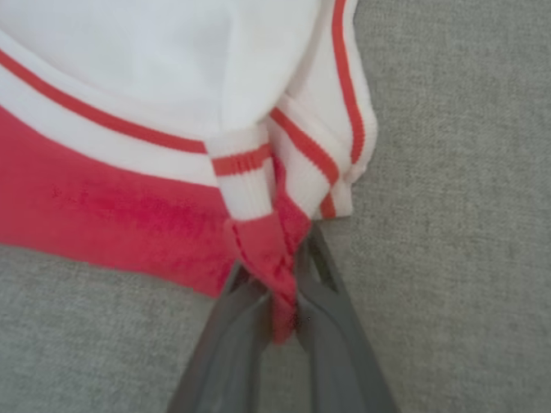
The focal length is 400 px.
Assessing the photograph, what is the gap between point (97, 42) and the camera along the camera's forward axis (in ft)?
0.399

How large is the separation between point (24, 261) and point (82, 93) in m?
0.047

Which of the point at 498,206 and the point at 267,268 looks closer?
the point at 267,268

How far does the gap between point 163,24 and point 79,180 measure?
2.09 inches

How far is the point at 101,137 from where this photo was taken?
0.353 feet

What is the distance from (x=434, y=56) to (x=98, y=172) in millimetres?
105

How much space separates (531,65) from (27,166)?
0.152 meters

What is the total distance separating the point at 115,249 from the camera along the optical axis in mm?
102

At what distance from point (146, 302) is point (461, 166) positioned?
0.290 feet

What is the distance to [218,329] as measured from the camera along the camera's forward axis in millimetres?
70

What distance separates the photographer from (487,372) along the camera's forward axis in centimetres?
8.8

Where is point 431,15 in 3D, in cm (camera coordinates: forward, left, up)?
(13.0, -5.3, 6.5)

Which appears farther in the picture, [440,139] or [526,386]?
[440,139]

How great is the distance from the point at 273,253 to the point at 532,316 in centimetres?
6.4

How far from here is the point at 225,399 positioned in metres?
0.060

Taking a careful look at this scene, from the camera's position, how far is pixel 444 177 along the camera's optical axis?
10.6 centimetres

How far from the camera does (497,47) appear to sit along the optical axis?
123 millimetres

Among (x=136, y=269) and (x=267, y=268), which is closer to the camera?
(x=267, y=268)

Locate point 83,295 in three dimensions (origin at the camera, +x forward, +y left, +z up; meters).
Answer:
(0.100, 0.046, -0.022)

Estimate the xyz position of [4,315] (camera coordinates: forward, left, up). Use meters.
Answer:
(0.100, 0.066, -0.026)

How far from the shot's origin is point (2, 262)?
4.12 inches
